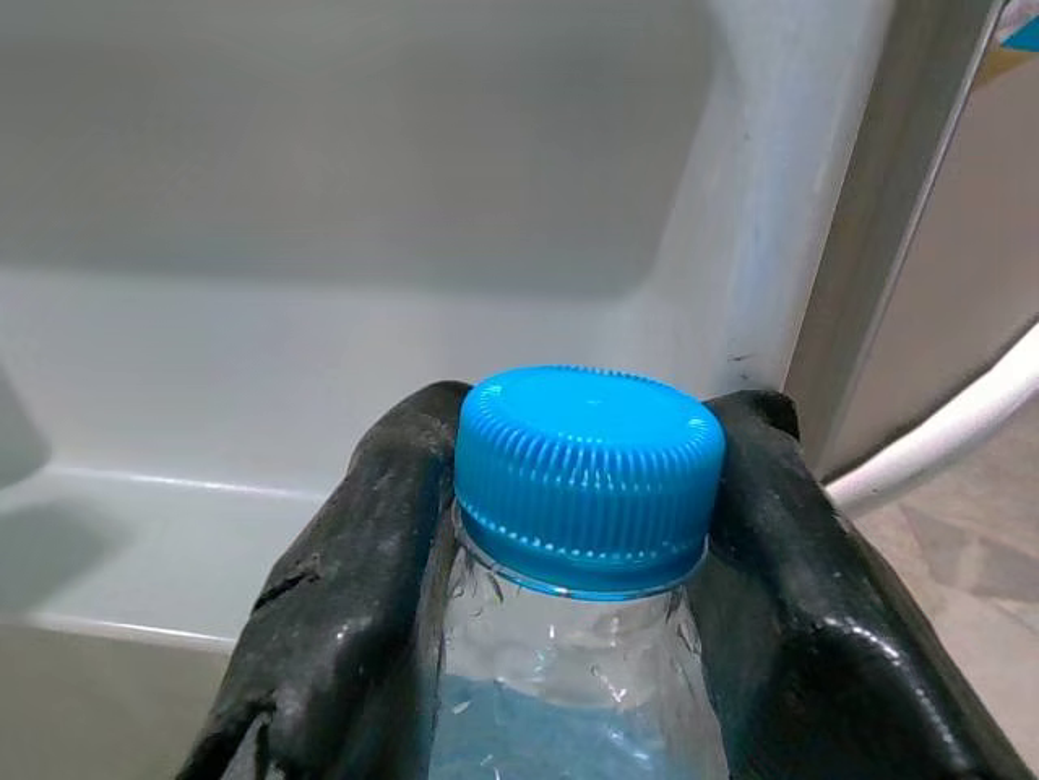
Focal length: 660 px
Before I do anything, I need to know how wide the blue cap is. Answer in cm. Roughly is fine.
around 3 cm

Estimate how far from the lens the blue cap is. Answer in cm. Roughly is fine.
around 6 cm

